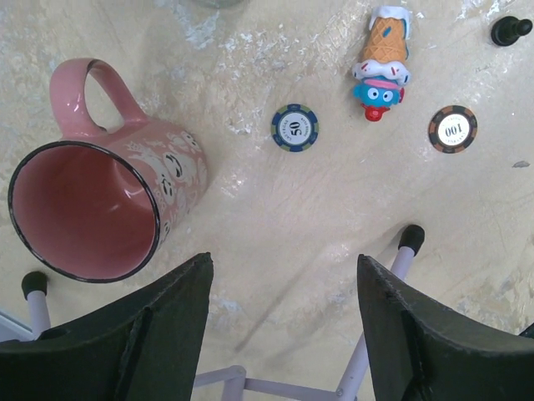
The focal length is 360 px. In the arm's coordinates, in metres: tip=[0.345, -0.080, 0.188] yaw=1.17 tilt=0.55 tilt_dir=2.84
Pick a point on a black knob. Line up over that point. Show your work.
Black knob: at (510, 28)
Spot straight below the gripper: (303, 173)
Error right in the picture ≈ 0.156 m
Error up in the picture ≈ 0.117 m
Picture right, in the arm's axes = (cos(yaw), sin(yaw)) = (cos(1.17), sin(1.17)) = (0.390, 0.921)
Picture up, in the arm's axes = (-sin(yaw), cos(yaw)) = (-0.921, 0.390)
Move = error right × picture right + error up × picture up = 0.156 × (0.390, 0.921) + 0.117 × (-0.921, 0.390) = (-0.047, 0.189) m
Goal = tip + move = (0.345, -0.080) + (-0.047, 0.189) = (0.298, 0.109) m
Length of the move = √((-0.047)² + 0.189²) = 0.195 m
Lined up before moving (within 0.02 m)? 0.195 ≥ 0.02, so no
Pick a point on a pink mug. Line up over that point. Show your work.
Pink mug: at (107, 185)
Spot straight below the gripper: (303, 173)
Error right in the picture ≈ -0.136 m
Error up in the picture ≈ 0.003 m
Picture right, in the arm's axes = (cos(yaw), sin(yaw)) = (cos(1.17), sin(1.17)) = (0.390, 0.921)
Picture up, in the arm's axes = (-sin(yaw), cos(yaw)) = (-0.921, 0.390)
Move = error right × picture right + error up × picture up = -0.136 × (0.390, 0.921) + 0.003 × (-0.921, 0.390) = (-0.056, -0.124) m
Goal = tip + move = (0.345, -0.080) + (-0.056, -0.124) = (0.289, -0.204) m
Length of the move = √((-0.056)² + (-0.124)²) = 0.136 m
Lined up before moving (within 0.02 m)? 0.136 ≥ 0.02, so no
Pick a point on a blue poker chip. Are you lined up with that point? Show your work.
Blue poker chip: at (294, 124)
Spot straight below the gripper: (303, 173)
Error right in the picture ≈ -0.008 m
Error up in the picture ≈ 0.042 m
Picture right, in the arm's axes = (cos(yaw), sin(yaw)) = (cos(1.17), sin(1.17)) = (0.390, 0.921)
Picture up, in the arm's axes = (-sin(yaw), cos(yaw)) = (-0.921, 0.390)
Move = error right × picture right + error up × picture up = -0.008 × (0.390, 0.921) + 0.042 × (-0.921, 0.390) = (-0.042, 0.009) m
Goal = tip + move = (0.345, -0.080) + (-0.042, 0.009) = (0.303, -0.071) m
Length of the move = √((-0.042)² + 0.009²) = 0.043 m
Lined up (within 0.02 m)? 0.043 ≥ 0.02, so no
